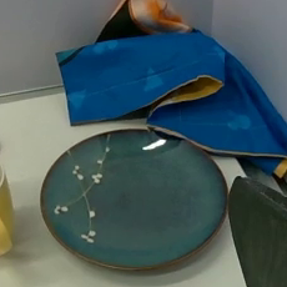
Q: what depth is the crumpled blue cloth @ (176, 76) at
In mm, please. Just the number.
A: 648
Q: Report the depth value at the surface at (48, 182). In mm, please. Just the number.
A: 580
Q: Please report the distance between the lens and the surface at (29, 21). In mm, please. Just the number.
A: 702
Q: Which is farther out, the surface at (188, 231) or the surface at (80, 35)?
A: surface at (80, 35)
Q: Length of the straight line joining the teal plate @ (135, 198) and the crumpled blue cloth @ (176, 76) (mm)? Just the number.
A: 173
